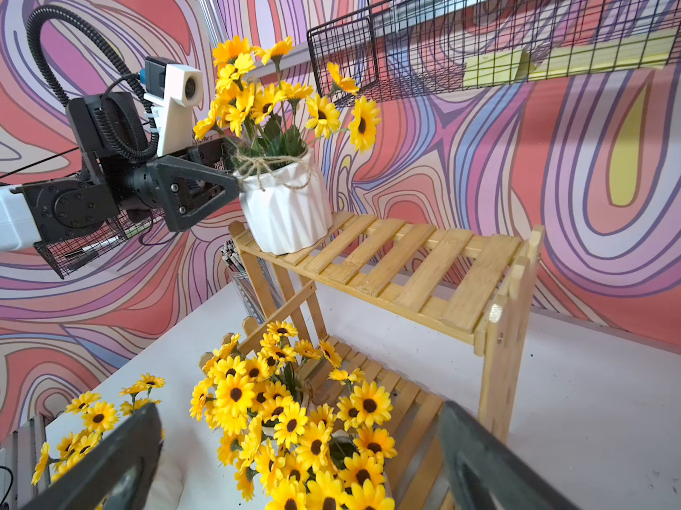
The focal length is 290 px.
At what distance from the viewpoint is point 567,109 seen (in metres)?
0.427

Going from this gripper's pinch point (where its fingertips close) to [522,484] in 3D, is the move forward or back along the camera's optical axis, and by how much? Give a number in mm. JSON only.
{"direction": "back", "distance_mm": 28}

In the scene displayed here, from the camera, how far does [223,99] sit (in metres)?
0.236

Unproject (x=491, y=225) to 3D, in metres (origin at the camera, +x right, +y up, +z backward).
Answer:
(0.267, 0.050, -0.560)

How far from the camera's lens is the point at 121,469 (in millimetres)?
68

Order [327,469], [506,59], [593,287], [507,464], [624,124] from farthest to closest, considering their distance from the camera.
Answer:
[593,287]
[624,124]
[506,59]
[327,469]
[507,464]

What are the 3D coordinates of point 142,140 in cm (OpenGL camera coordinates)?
(-23.5, 12.7, -30.9)

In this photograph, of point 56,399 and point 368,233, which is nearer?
point 368,233

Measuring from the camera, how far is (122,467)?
68 millimetres

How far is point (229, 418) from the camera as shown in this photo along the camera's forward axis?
291mm

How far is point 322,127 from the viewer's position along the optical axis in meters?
0.250

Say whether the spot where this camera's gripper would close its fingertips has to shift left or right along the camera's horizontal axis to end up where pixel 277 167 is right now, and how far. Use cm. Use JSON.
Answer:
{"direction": "left", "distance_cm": 4.8}

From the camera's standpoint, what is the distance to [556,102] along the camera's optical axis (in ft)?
1.410

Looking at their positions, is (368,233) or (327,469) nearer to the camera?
(327,469)

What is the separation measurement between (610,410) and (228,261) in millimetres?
591

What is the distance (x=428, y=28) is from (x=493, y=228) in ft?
1.076

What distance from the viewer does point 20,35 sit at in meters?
0.410

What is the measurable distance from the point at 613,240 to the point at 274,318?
1.658ft

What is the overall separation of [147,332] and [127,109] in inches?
22.71

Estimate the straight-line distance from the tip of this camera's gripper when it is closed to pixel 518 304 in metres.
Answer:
0.174

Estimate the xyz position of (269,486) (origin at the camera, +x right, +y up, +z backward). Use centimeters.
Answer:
(-6.0, -18.0, -23.2)

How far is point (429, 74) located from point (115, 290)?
0.765 metres

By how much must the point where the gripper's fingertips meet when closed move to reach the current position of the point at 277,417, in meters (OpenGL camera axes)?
(-0.050, -0.098, -0.179)

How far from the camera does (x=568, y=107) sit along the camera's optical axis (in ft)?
1.399

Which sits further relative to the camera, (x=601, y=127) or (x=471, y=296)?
(x=601, y=127)

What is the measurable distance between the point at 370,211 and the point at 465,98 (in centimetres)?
29.0

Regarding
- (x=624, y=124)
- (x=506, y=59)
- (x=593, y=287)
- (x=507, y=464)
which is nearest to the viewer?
(x=507, y=464)
